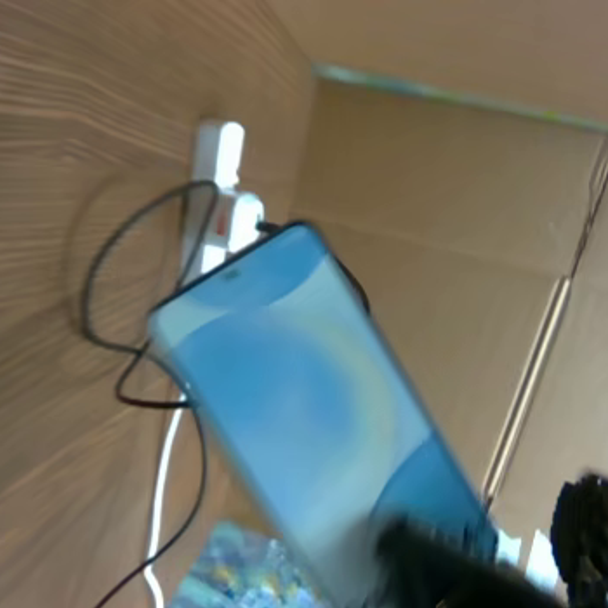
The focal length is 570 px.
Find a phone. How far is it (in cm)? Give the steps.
Location: (273, 348)
Edges: (247, 480), (405, 377)
Span in pixels = sqrt((405 - 247)**2 + (480 - 377)**2) = 189 px
True span ~ 7.2 cm
Depth = focal length * true span / span in pixels = 570 * 7.2 / 189 = 21.7 cm
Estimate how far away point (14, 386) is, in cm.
32.2
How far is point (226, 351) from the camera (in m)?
0.206
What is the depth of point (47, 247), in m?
0.318
